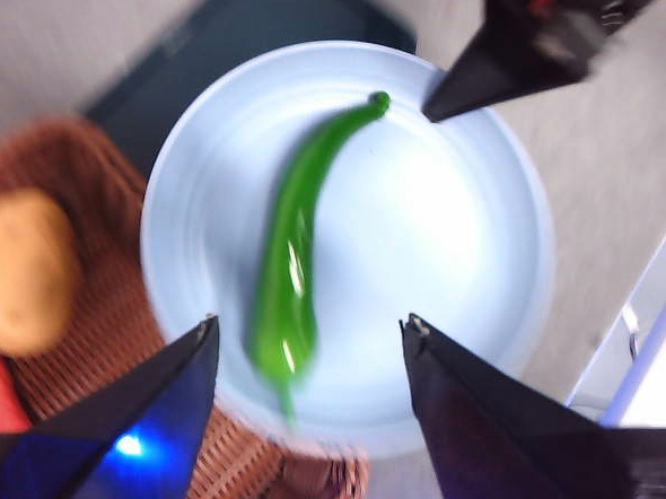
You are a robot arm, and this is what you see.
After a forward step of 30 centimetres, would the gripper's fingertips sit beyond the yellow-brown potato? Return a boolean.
True

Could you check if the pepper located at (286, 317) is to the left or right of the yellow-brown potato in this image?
Right.

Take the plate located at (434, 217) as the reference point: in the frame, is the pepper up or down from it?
Down.

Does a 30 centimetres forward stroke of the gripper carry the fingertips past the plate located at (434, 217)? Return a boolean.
True

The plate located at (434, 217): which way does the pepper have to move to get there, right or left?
Right.

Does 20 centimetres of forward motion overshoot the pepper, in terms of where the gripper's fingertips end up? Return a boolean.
True

